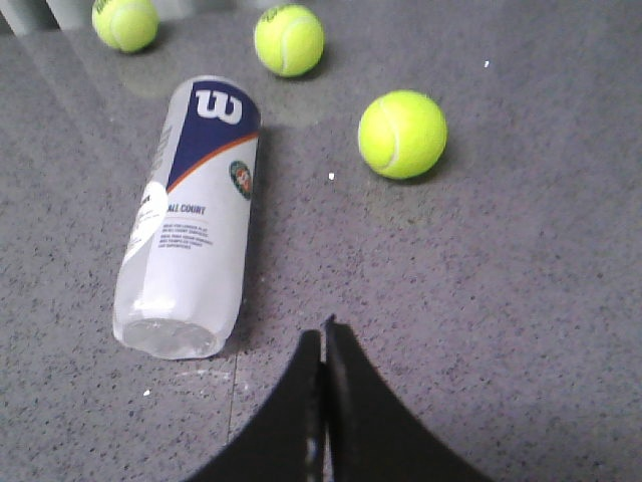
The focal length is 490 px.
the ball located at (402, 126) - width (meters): 0.064
